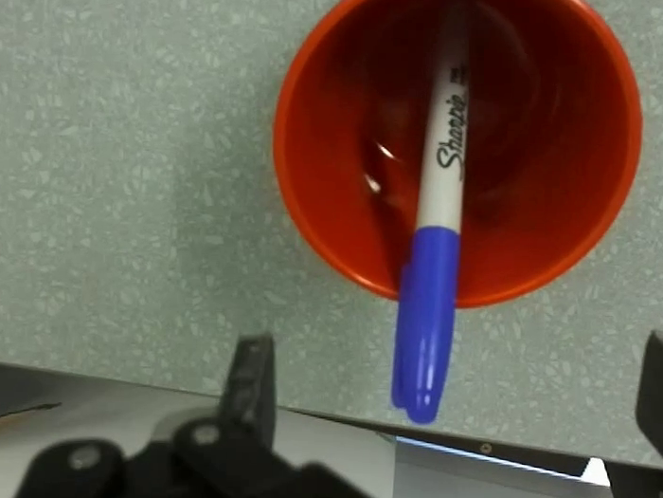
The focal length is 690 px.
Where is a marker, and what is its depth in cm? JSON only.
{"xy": [428, 274], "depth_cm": 18.0}
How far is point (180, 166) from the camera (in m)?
0.280
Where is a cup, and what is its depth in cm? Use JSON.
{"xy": [555, 103], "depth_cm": 20.6}
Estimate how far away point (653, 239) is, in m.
0.258
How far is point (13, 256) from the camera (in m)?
0.312
